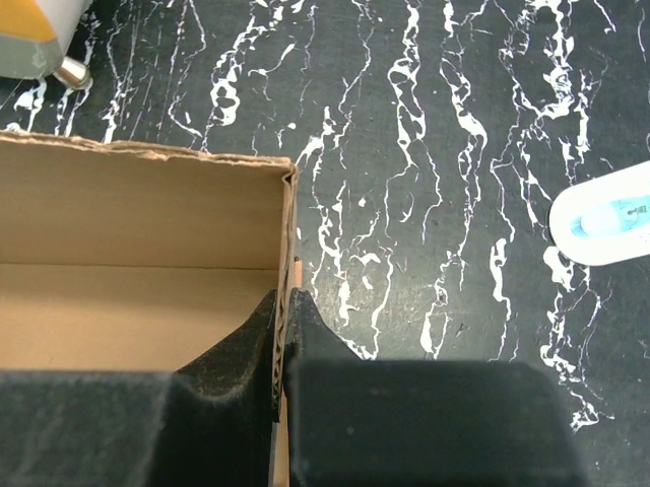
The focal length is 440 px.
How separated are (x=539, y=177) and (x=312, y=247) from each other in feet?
0.68

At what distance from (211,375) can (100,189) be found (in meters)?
0.11

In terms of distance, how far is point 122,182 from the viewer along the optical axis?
0.15m

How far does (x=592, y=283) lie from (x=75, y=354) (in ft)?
1.36

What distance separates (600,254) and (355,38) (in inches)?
11.16

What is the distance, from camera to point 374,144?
0.38 metres

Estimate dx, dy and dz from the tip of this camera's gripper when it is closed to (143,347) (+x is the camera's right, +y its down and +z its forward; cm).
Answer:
(-12.0, 5.7, 16.9)

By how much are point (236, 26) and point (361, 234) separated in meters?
0.22

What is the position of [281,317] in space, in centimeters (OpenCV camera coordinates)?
(-1.1, 1.9, 11.2)

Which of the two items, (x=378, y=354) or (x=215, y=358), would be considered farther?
(x=378, y=354)

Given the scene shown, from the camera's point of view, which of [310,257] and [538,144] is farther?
[538,144]

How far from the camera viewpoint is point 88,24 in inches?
15.28

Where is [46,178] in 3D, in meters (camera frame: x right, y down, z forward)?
(-0.098, -0.023, 0.150)

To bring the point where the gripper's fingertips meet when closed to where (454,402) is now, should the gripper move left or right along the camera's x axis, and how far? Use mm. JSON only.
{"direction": "right", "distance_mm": 23}

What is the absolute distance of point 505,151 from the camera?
0.39 meters

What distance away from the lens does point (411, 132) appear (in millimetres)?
389

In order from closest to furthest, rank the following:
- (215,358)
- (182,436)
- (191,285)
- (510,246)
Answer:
(182,436) < (215,358) < (191,285) < (510,246)

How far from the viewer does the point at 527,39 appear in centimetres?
41.2

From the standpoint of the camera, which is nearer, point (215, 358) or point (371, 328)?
point (215, 358)

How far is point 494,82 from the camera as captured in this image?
0.40 metres

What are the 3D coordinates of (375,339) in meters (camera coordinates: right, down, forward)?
(0.040, 0.077, 0.355)

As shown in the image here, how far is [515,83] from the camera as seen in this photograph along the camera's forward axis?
40.3 centimetres

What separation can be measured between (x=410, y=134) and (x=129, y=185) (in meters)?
0.28

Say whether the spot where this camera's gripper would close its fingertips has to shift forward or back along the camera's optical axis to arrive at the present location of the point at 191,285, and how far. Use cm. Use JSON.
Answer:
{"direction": "forward", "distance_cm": 16.8}

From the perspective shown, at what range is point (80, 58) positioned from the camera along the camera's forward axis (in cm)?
38.2

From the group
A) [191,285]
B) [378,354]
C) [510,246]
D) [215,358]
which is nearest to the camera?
[215,358]

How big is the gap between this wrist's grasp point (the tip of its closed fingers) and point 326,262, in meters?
0.21
